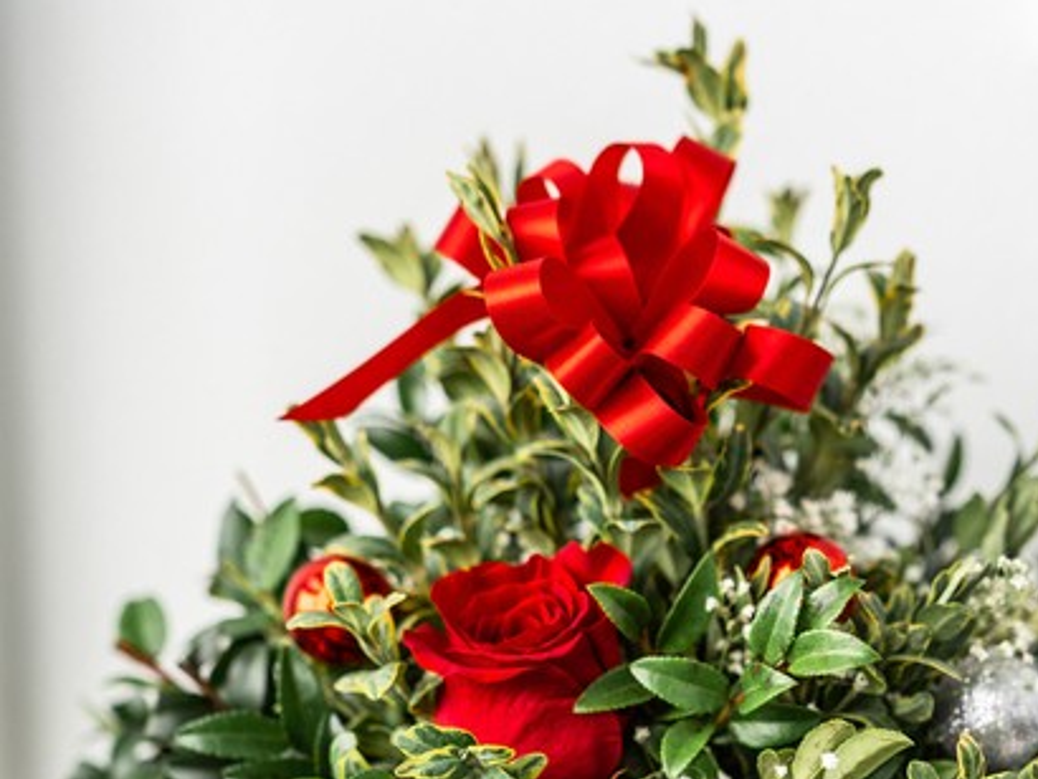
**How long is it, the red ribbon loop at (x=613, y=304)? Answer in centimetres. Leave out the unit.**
12.5

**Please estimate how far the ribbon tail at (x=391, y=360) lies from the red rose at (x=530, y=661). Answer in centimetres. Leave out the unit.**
9.8

